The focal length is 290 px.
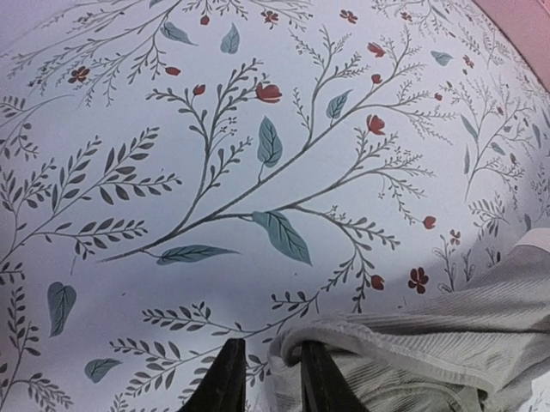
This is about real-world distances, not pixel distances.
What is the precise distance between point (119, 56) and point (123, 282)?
144 millimetres

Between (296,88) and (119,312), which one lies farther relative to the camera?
(296,88)

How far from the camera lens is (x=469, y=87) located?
0.222m

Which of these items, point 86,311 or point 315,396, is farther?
point 86,311

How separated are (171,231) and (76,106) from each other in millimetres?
102

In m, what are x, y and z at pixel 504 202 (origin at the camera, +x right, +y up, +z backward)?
(0.199, -0.001, -0.198)

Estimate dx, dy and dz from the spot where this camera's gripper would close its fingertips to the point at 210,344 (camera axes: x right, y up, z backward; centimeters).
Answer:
(-3.2, -2.0, -4.0)

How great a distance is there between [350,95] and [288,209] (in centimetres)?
9.2

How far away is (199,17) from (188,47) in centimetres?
3.2

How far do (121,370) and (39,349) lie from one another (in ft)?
0.171

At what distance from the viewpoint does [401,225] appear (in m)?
0.170

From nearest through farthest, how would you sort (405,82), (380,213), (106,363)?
(106,363) < (380,213) < (405,82)

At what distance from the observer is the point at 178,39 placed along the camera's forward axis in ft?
0.562

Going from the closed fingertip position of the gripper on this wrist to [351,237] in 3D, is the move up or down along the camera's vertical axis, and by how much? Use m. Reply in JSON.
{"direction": "up", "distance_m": 0.032}

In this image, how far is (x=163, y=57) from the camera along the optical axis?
16.6 centimetres

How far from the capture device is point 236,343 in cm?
8.6

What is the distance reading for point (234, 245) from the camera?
14.8cm

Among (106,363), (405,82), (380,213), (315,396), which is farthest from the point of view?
(405,82)

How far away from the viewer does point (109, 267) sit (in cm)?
13.2

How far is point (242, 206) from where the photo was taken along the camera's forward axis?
0.154m

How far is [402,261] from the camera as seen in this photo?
165 mm

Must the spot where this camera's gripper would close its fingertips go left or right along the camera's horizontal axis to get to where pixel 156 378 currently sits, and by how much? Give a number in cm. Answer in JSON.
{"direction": "left", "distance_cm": 6.0}

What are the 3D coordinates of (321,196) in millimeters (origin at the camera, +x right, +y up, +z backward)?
(28, 3, -164)

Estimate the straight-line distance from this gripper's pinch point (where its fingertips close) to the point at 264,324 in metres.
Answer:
0.049

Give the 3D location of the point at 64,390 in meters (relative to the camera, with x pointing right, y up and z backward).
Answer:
(-0.115, -0.103, -0.109)

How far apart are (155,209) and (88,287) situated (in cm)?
5.5

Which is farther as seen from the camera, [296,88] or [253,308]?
[296,88]
